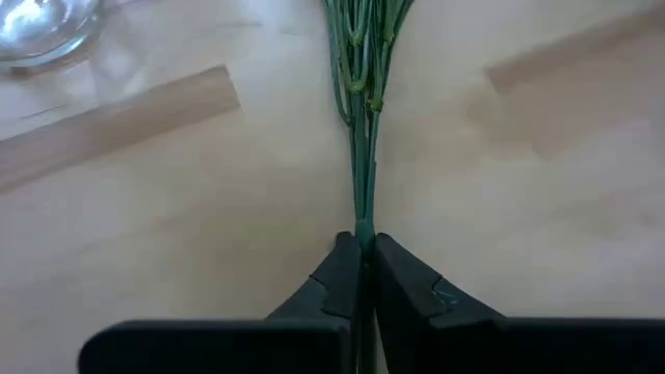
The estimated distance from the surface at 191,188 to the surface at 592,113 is 15.9 centimeters.
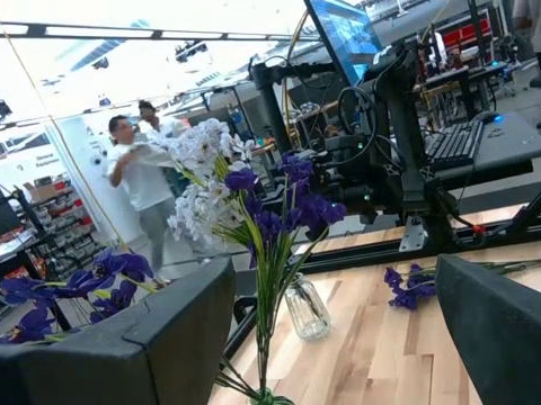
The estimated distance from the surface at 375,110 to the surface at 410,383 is 42.2 centimeters.
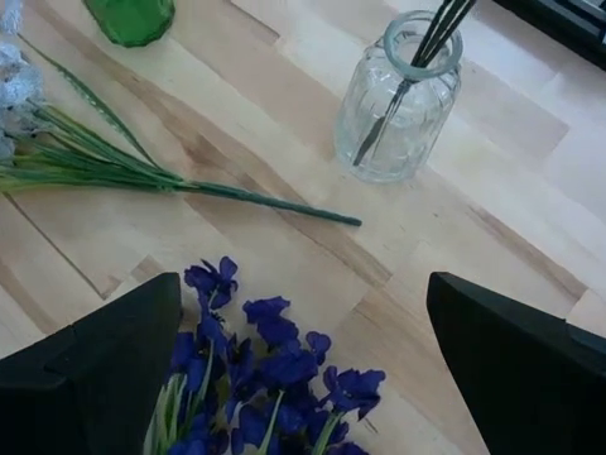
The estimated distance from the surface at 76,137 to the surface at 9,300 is 12.5 centimeters.
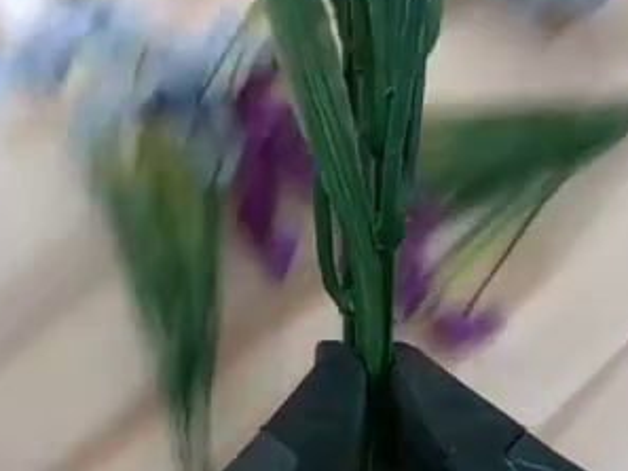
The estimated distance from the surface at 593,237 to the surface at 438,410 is 27.7 centimeters.
